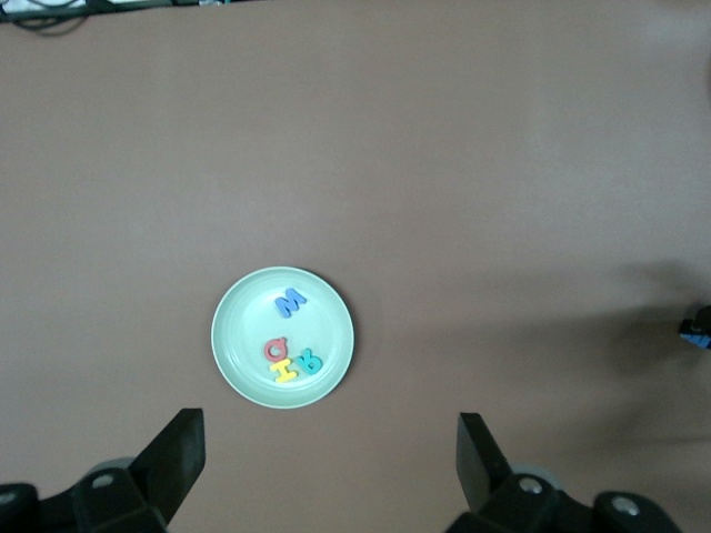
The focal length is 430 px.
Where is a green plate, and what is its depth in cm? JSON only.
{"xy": [282, 324], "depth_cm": 61.8}
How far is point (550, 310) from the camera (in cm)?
61.2
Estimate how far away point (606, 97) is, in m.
0.59
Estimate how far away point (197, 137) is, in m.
0.61
